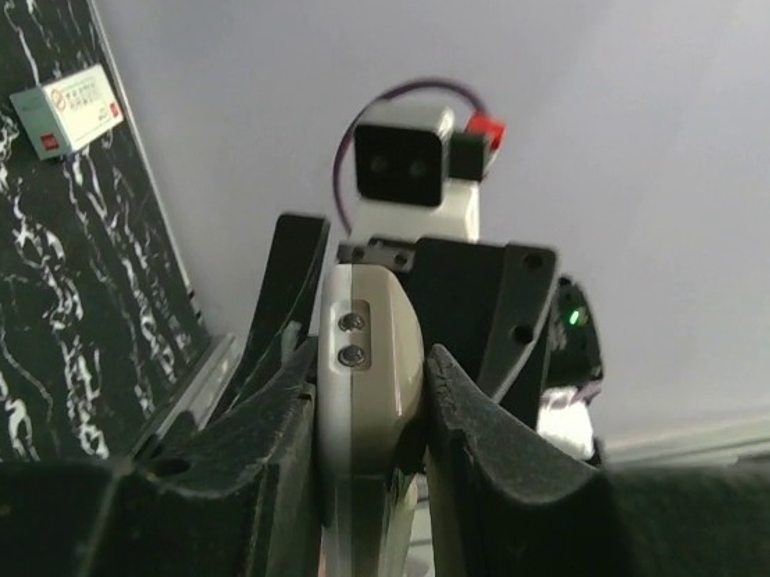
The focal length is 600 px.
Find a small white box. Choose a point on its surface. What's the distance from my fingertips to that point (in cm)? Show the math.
Where the fingertips would meet: at (375, 347), depth: about 14.9 cm
Small white box: at (70, 110), depth: about 50.9 cm
Ahead = object depth - fingertip depth = 50.9 - 14.9 = 36.0 cm
Right of the fingertips: about -26.7 cm
Down from the fingertips: about -15.9 cm
Total distance = sqrt(ahead^2 + right^2 + down^2) = sqrt(36.0^2 + (-26.7)^2 + (-15.9)^2) = 47.6 cm
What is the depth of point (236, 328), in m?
0.85
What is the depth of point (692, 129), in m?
0.72
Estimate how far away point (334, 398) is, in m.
0.11
